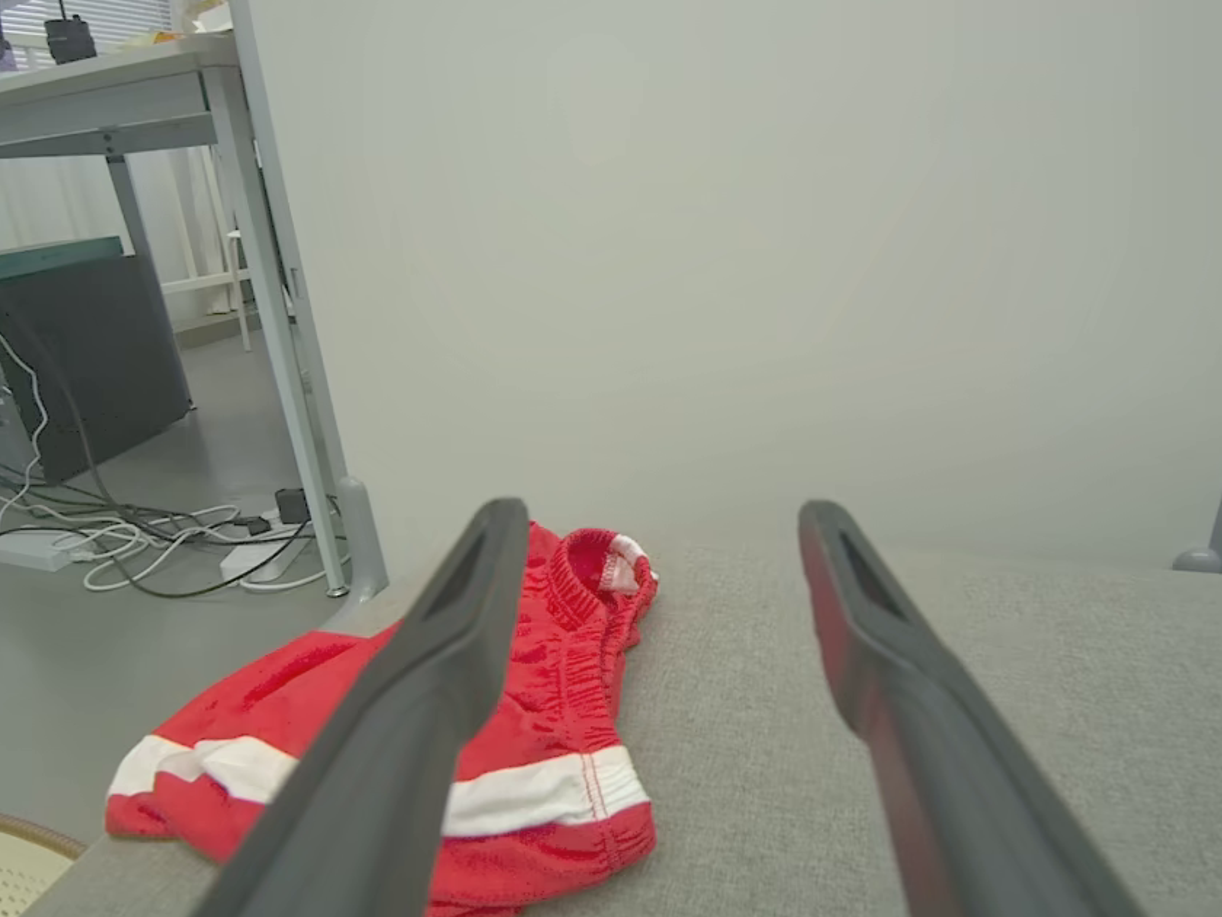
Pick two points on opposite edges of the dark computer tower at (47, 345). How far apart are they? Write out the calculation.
Real size ≈ 43.9 cm
Edge pixels: (23, 272), (87, 464)
Size in the image = √((87 − 23)² + (464 − 272)²) = 202 px
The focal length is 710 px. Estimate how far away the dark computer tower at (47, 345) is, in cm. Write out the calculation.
Distance from the camera = focal length × real size / size in the image = 710 × 43.9 / 202 = 154.3 cm
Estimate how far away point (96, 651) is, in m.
1.037
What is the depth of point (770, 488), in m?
0.769
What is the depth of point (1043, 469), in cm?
68.0
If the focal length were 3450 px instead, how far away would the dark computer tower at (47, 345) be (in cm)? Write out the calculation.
Distance from the camera = focal length × real size / size in the image = 3450 × 43.9 / 202 = 749.8 cm
